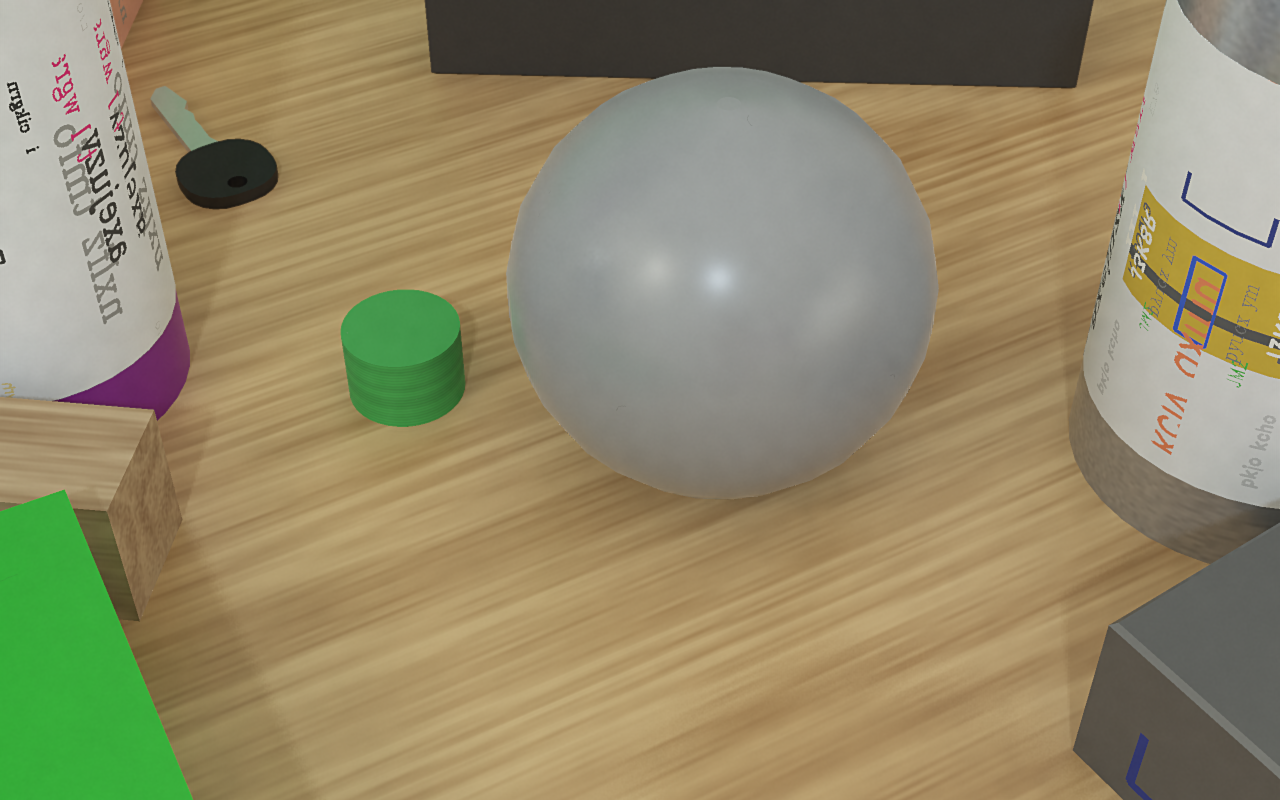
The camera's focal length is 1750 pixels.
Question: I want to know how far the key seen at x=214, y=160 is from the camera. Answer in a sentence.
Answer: Along the camera's viewing axis, the key seen at x=214, y=160 is 35.6 cm out.

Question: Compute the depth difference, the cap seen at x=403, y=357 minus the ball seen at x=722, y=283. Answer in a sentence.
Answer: From the viewpoint, the cap seen at x=403, y=357 is farther than the ball seen at x=722, y=283 by approximately 5.1 cm.

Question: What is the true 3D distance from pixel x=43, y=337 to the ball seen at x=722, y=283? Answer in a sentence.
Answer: The estimated distance from the ball seen at x=722, y=283 to pixel x=43, y=337 is 11.1 cm.

